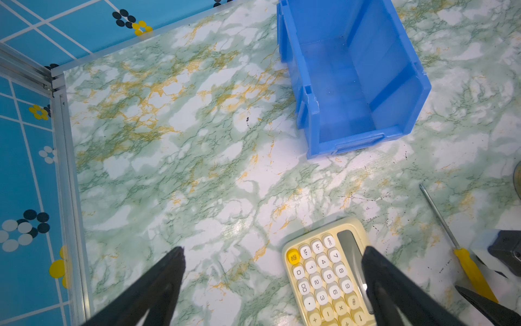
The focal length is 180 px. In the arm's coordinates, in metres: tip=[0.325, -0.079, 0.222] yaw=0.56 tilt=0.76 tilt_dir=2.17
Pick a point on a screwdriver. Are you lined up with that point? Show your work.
Screwdriver: pixel (473, 272)
Going straight down, the gripper lands at: (273, 225)
Offset right in the picture: about 0.285 m
Offset up in the picture: about -0.061 m
Picture right, in the arm's axes = (cos(yaw), sin(yaw)) = (cos(0.56), sin(0.56)) = (0.847, 0.531)
Picture up, in the arm's axes = (-sin(yaw), cos(yaw)) = (-0.531, 0.847)
Move = offset right * picture right + offset up * picture up = 0.285 * (0.847, 0.531) + (-0.061) * (-0.531, 0.847) = (0.274, 0.100) m
New position = tip + move = (0.325, -0.079) + (0.274, 0.100) = (0.599, 0.021) m
Length of the move = sqrt(0.274^2 + 0.100^2) = 0.292 m
Lined up (within 0.02 m)? 0.292 >= 0.02, so no
